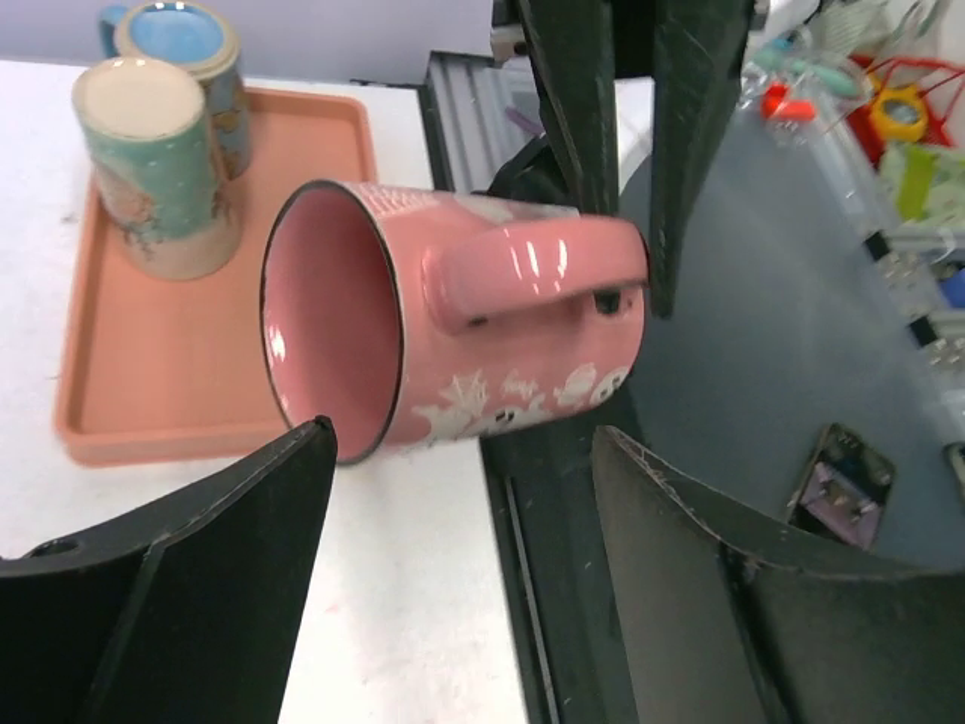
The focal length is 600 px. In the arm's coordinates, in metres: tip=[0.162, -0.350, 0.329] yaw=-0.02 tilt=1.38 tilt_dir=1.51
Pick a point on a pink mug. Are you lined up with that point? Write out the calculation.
Pink mug: at (430, 315)
Spot straight below the gripper: (379, 592)
Offset right in the picture ≈ -0.011 m (measured in the arm's xy plane; from this camera angle, the point appears right of the landing spot)
Offset up in the picture ≈ 0.026 m
Picture right, in the arm's axes = (cos(yaw), sin(yaw)) = (cos(-0.02), sin(-0.02)) = (1.000, -0.020)
Picture up, in the arm's axes = (-sin(yaw), cos(yaw)) = (0.020, 1.000)
Move = offset right × picture right + offset up × picture up = -0.011 × (1.000, -0.020) + 0.026 × (0.020, 1.000) = (-0.010, 0.026) m
Goal = tip + move = (0.162, -0.350) + (-0.010, 0.026) = (0.152, -0.324) m
Distance to move = √((-0.010)² + 0.026²) = 0.028 m
Lined up (within 0.02 m)? 0.028 ≥ 0.02, so no
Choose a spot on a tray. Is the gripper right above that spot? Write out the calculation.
Tray: at (162, 373)
Spot straight below the gripper: (379, 592)
Offset right in the picture ≈ -0.174 m
Offset up in the picture ≈ 0.142 m
Picture right, in the arm's axes = (cos(yaw), sin(yaw)) = (cos(-0.02), sin(-0.02)) = (1.000, -0.020)
Picture up, in the arm's axes = (-sin(yaw), cos(yaw)) = (0.020, 1.000)
Move = offset right × picture right + offset up × picture up = -0.174 × (1.000, -0.020) + 0.142 × (0.020, 1.000) = (-0.171, 0.145) m
Goal = tip + move = (0.162, -0.350) + (-0.171, 0.145) = (-0.009, -0.205) m
Distance to move = √((-0.171)² + 0.145²) = 0.224 m
Lined up (within 0.02 m)? 0.224 ≥ 0.02, so no
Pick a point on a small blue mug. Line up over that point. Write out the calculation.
Small blue mug: at (183, 33)
Spot straight below the gripper: (379, 592)
Offset right in the picture ≈ -0.186 m
Offset up in the picture ≈ 0.357 m
Picture right, in the arm's axes = (cos(yaw), sin(yaw)) = (cos(-0.02), sin(-0.02)) = (1.000, -0.020)
Picture up, in the arm's axes = (-sin(yaw), cos(yaw)) = (0.020, 1.000)
Move = offset right × picture right + offset up × picture up = -0.186 × (1.000, -0.020) + 0.357 × (0.020, 1.000) = (-0.179, 0.361) m
Goal = tip + move = (0.162, -0.350) + (-0.179, 0.361) = (-0.017, 0.011) m
Distance to move = √((-0.179)² + 0.361²) = 0.403 m
Lined up already (within 0.02 m)? 0.403 ≥ 0.02, so no
